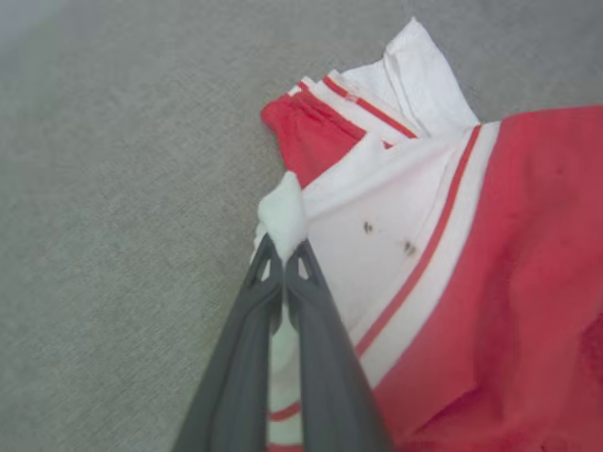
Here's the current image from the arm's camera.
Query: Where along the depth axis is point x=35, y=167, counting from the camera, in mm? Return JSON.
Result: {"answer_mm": 184}
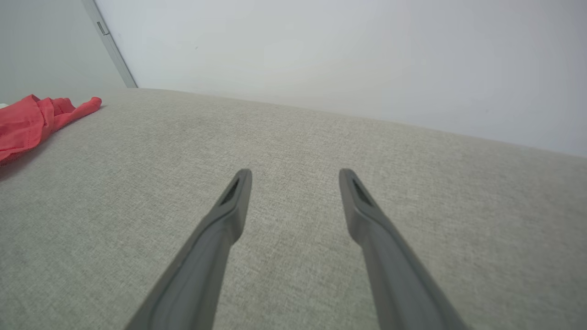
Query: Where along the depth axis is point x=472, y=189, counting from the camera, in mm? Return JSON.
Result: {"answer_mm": 180}
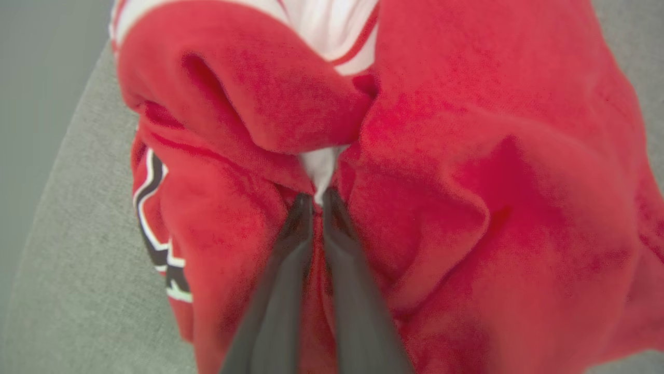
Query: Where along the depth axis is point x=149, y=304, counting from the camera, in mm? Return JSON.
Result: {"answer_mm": 131}
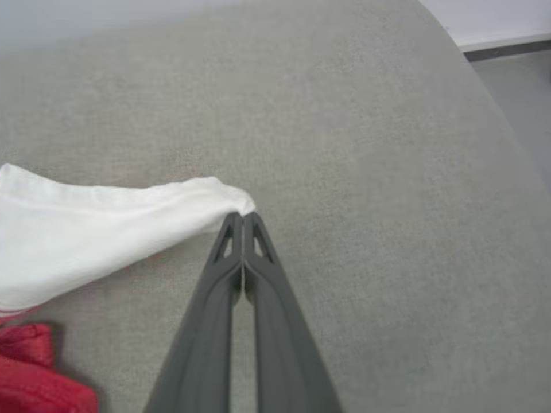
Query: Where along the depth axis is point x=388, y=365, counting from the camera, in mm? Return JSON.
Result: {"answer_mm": 187}
